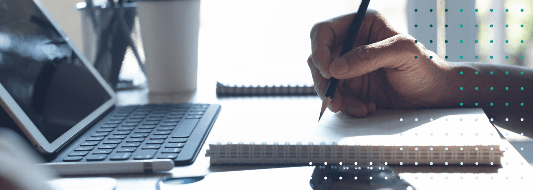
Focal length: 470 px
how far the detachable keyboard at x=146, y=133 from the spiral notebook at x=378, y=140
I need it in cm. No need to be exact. Approximately 21 cm
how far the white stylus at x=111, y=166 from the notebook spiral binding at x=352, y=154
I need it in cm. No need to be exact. Approximately 18 cm
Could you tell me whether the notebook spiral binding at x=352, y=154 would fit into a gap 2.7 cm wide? Yep
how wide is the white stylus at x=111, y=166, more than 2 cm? Nope
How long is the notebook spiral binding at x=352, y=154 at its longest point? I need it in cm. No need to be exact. Approximately 21 cm
